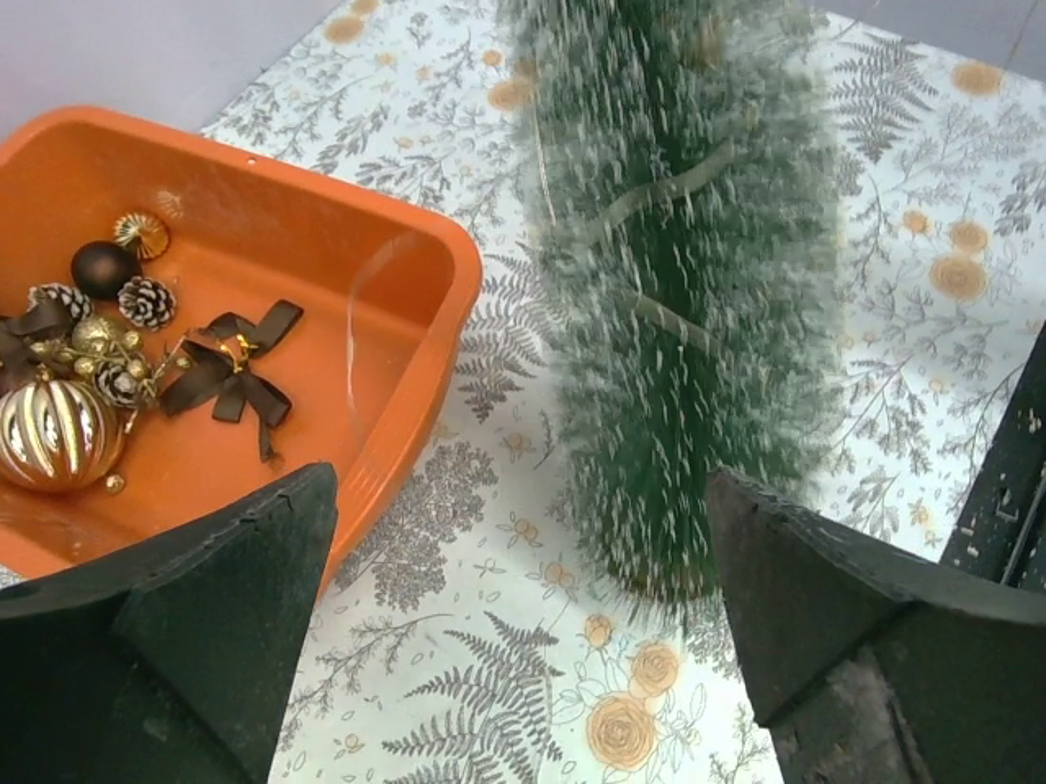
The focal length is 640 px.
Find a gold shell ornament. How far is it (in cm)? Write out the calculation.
Position in the image: (59, 428)
Endpoints: (62, 381), (62, 492)
Size in pixels = 492 - 381 = 111 px
Real size ~ 7.2 cm
Distance from the camera = focal length * real size / size in pixels = 640 * 7.2 / 111 = 41.5 cm
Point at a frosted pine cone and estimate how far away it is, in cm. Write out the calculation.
Position in the image: (147, 302)
Endpoints: (134, 322), (160, 282)
Size in pixels = sqrt((160 - 134)**2 + (322 - 282)**2) = 48 px
Real size ~ 3.5 cm
Distance from the camera = focal length * real size / size in pixels = 640 * 3.5 / 48 = 46.7 cm
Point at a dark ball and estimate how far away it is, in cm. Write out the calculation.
Position in the image: (103, 268)
Endpoints: (81, 290), (122, 248)
Size in pixels = sqrt((122 - 81)**2 + (290 - 248)**2) = 59 px
Real size ~ 4.4 cm
Distance from the camera = focal length * real size / size in pixels = 640 * 4.4 / 59 = 47.7 cm
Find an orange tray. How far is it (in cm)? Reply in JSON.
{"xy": [267, 229], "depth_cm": 47.1}
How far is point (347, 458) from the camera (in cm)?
44.5
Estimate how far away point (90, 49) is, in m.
0.490
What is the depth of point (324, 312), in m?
0.496
